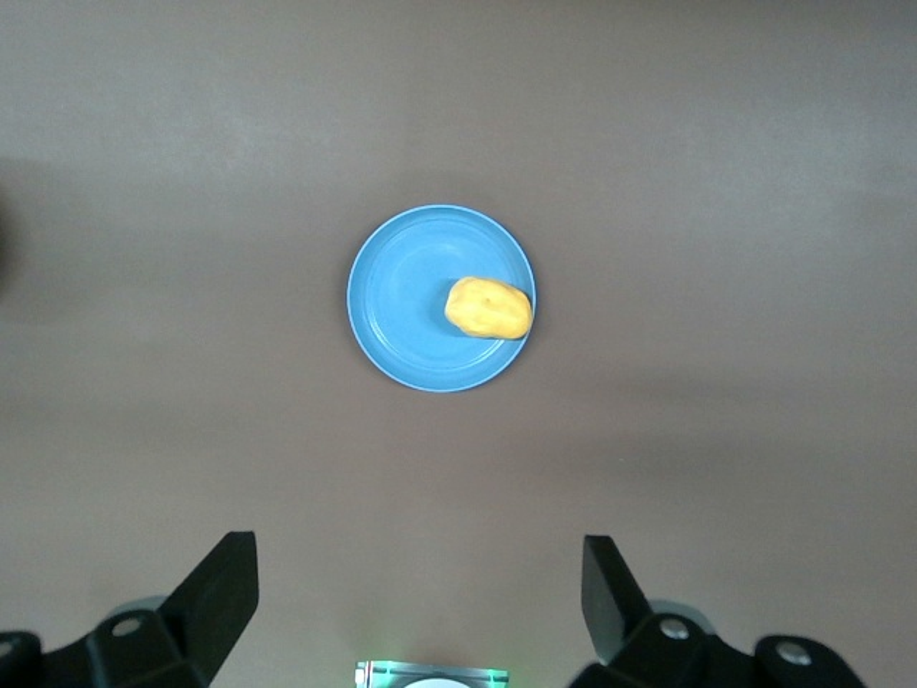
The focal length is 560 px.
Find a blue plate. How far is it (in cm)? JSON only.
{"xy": [409, 308], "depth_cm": 60.6}
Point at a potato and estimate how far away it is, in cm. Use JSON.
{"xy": [489, 307], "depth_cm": 55.5}
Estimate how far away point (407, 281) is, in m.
0.601
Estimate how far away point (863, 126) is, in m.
0.575
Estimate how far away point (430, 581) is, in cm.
67.3
